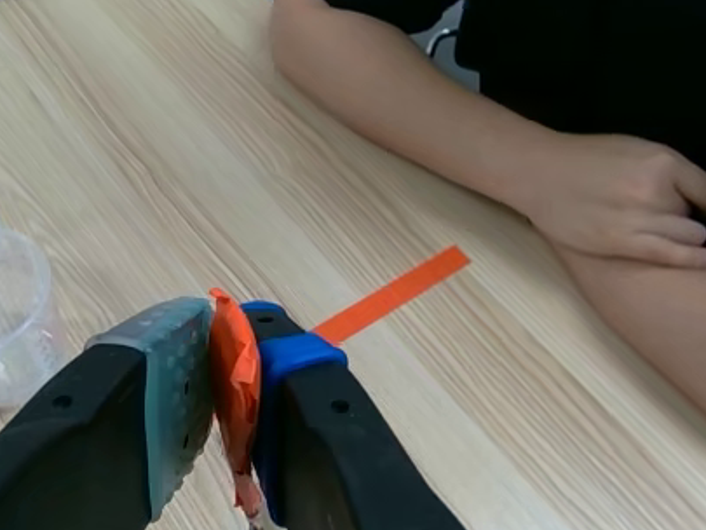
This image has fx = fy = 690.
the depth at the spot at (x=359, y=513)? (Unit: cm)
Around 6.9 centimetres
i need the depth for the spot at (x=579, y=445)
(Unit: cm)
Around 45.2 centimetres
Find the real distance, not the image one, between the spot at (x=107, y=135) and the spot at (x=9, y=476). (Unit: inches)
Around 21.8 inches
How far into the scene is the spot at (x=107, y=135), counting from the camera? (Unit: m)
Around 0.576 metres
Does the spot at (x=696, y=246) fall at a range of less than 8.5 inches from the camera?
No
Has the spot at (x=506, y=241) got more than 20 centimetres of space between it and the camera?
Yes
